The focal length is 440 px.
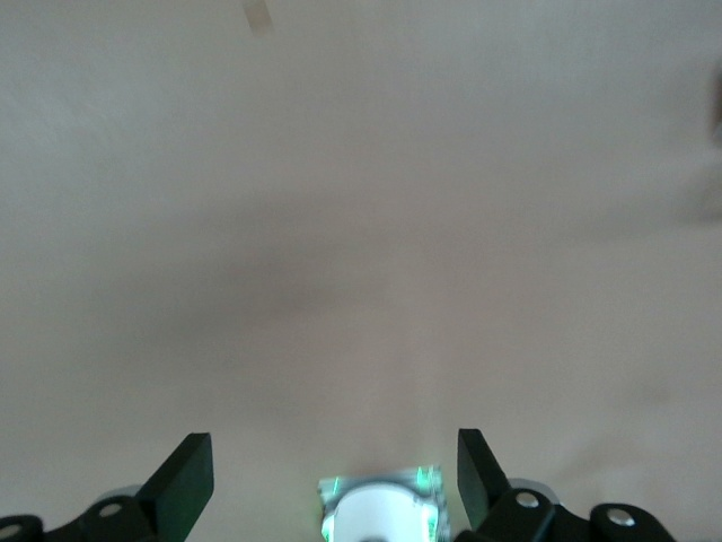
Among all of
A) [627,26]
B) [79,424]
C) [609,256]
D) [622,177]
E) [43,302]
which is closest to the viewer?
[627,26]

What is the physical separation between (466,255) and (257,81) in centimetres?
30.8

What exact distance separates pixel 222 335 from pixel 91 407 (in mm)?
238

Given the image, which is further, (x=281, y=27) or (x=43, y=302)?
(x=43, y=302)

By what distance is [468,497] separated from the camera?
13.5 cm

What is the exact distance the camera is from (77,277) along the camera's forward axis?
1.811ft

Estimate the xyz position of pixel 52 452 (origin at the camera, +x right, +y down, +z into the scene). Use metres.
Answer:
(-0.474, 0.268, 0.658)

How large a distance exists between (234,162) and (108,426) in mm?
442

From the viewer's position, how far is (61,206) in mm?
519

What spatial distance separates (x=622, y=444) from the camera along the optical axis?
0.636 m

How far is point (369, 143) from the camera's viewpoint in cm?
48.7

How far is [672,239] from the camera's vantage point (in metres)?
0.522

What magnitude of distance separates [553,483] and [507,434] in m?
0.126

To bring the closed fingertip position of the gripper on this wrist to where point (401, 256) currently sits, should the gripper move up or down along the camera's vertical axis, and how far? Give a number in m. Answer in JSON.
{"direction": "up", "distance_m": 0.085}

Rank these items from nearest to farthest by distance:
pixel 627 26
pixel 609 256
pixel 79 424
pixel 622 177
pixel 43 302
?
pixel 627 26 < pixel 622 177 < pixel 609 256 < pixel 43 302 < pixel 79 424

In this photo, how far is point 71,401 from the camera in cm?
62.3

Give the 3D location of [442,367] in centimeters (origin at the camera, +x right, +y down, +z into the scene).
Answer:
(10.6, 12.4, 59.2)

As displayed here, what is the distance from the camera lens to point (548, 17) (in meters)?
0.439

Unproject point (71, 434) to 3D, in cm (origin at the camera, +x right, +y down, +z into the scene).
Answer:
(-43.6, 23.5, 64.5)

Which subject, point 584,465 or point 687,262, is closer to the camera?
point 687,262

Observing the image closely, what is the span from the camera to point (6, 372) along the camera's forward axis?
60.6 centimetres

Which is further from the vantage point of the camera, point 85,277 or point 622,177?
point 85,277

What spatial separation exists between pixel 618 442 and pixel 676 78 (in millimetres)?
487

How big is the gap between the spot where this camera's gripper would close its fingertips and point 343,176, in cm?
38.0

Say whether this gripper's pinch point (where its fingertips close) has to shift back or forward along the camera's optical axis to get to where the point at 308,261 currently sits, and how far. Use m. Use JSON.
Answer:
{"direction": "forward", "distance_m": 0.375}

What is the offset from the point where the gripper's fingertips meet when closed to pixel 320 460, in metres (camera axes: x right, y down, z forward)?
(-0.055, 0.215, 0.492)

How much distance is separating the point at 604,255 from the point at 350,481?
1.592 ft
